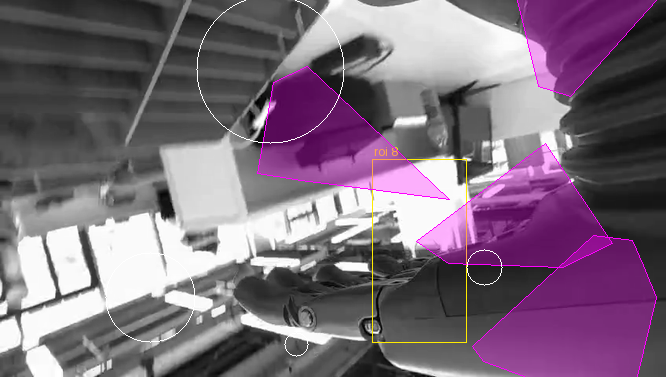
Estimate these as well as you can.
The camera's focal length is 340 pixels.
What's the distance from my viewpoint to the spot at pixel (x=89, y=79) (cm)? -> 21.3 centimeters
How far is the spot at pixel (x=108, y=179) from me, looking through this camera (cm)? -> 221.7 centimeters
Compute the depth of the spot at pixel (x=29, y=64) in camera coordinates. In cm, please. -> 19.2 centimeters
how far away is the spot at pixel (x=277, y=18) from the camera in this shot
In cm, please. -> 24.6 centimeters
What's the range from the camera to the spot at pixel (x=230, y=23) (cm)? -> 23.7 centimeters
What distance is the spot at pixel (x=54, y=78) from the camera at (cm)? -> 20.0 centimeters
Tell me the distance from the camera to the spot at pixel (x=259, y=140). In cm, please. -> 73.6 centimeters
